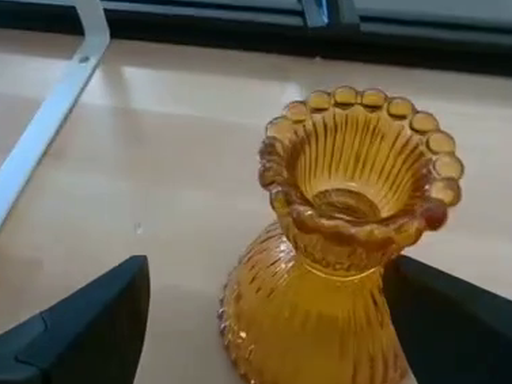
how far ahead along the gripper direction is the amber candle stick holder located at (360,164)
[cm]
approximately 1.1 centimetres
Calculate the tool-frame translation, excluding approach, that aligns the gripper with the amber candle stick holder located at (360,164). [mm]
21 millimetres right, 26 millimetres up
